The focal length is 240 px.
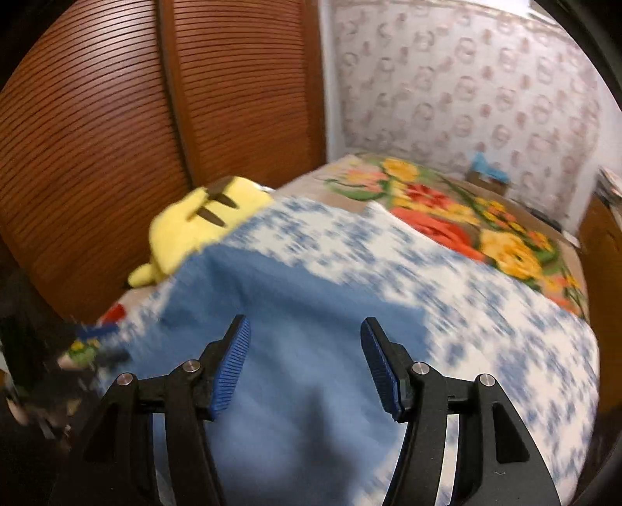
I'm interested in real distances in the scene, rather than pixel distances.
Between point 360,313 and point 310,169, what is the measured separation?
1.159 m

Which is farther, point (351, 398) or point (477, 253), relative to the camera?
point (477, 253)

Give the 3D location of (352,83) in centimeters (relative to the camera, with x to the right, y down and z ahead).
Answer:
(40.4, -146.8, 160.5)

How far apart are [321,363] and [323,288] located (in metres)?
0.070

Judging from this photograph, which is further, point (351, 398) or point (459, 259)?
point (459, 259)

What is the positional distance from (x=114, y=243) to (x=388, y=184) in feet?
3.722

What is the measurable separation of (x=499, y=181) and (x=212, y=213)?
176.5 centimetres

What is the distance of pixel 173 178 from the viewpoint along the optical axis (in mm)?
697

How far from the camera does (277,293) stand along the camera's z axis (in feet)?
0.736

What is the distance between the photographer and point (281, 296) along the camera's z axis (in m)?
0.222

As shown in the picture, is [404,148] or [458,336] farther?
[404,148]

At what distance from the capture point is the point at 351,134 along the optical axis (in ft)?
6.404

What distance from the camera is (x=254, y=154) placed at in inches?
35.27

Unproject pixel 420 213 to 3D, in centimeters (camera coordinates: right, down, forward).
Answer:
(46.2, -17.8, 86.6)

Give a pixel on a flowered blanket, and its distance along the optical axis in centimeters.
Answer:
(485,230), 76.6 centimeters

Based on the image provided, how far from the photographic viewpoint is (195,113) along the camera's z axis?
0.613 m

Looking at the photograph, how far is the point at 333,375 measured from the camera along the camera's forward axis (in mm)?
177

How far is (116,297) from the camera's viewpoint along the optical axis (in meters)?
0.644
